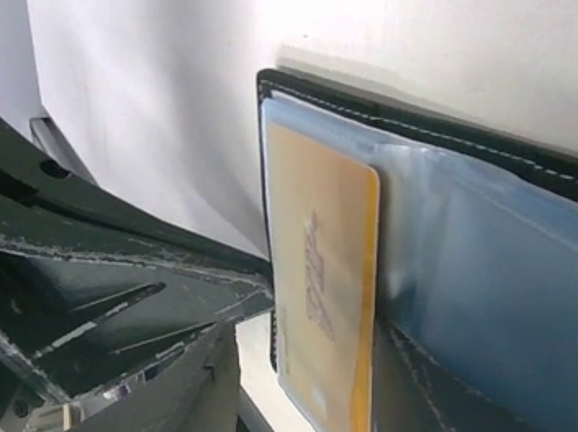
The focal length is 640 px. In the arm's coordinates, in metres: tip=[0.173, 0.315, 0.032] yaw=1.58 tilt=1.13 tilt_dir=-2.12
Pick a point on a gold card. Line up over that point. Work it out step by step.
Gold card: at (323, 195)
Going straight down, the gripper lands at: (355, 319)
Offset right in the picture ≈ -0.015 m
Offset up in the picture ≈ 0.028 m
Picture right, in the arm's axes = (cos(yaw), sin(yaw)) = (cos(1.58), sin(1.58)) = (-0.009, 1.000)
Picture up, in the arm's axes = (-sin(yaw), cos(yaw)) = (-1.000, -0.009)
Move = offset right × picture right + offset up × picture up = -0.015 × (-0.009, 1.000) + 0.028 × (-1.000, -0.009) = (-0.028, -0.015) m
Target = tip + move = (0.173, 0.315) + (-0.028, -0.015) = (0.145, 0.300) m
Distance to move = √((-0.028)² + (-0.015)²) = 0.032 m
Lined up to begin with (within 0.02 m)? 0.032 ≥ 0.02, so no
